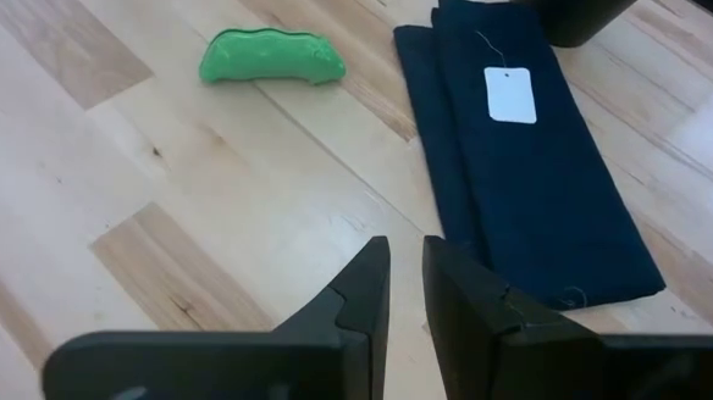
### From the wrist camera's view, if the gripper slides left, is it moving toward or away from the lumpy green toy pea pod?
Toward

### If the dark blue cloth at (534, 212) were shoved to the right across the picture, would it head toward the edge or the middle?
The edge

### Is the lumpy green toy pea pod inside a full-height crop that spans from the image's right edge to the gripper?
No

